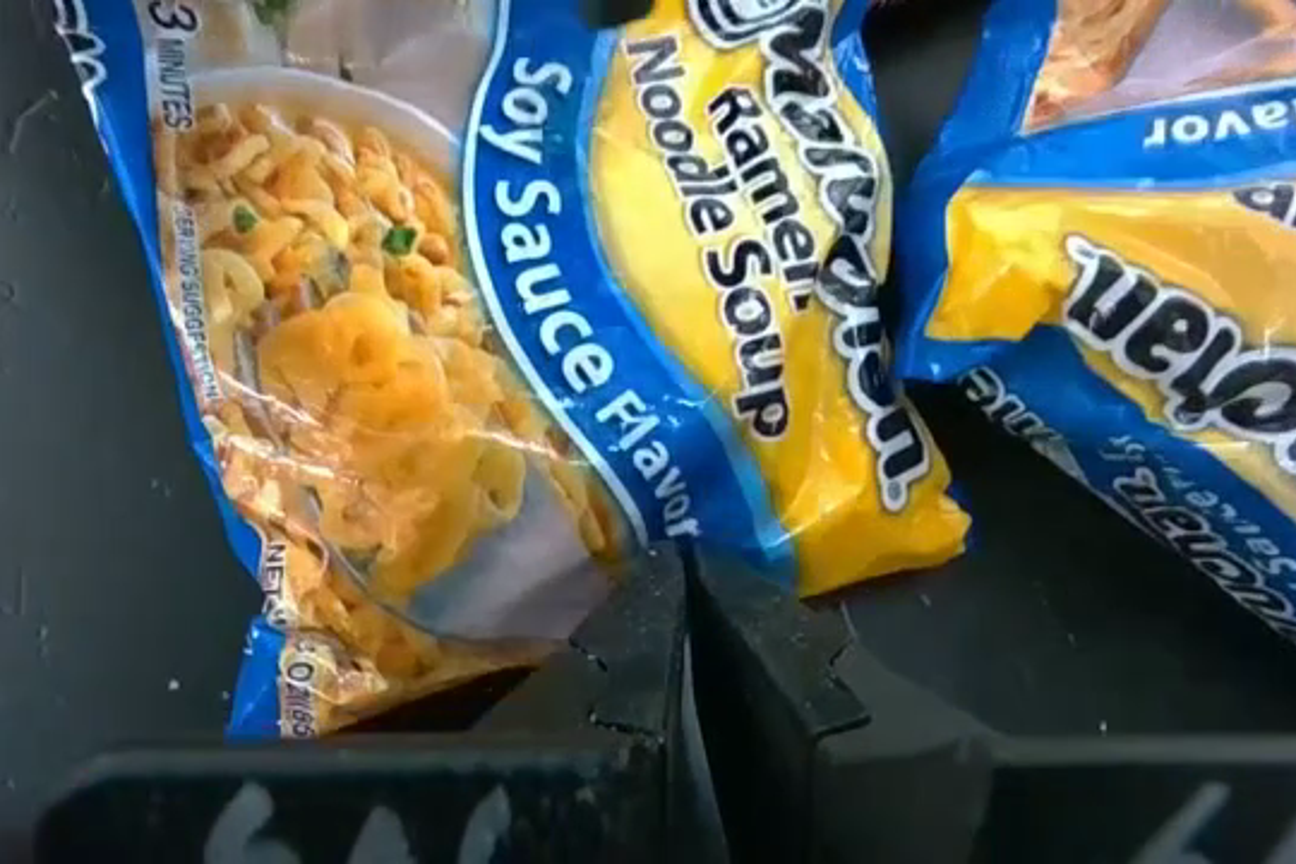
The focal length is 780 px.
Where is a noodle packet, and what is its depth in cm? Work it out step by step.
Pixel: (514, 224)
Edges: (178, 370), (888, 192)
Span in pixels = √((888 − 178)² + (370 − 192)²) = 732 px
Actual span ≈ 10.3 cm
Depth = focal length × actual span / span in pixels = 780 × 10.3 / 732 = 11.0 cm
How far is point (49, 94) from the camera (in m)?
0.16
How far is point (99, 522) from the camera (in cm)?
12.7
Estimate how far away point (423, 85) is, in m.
0.12
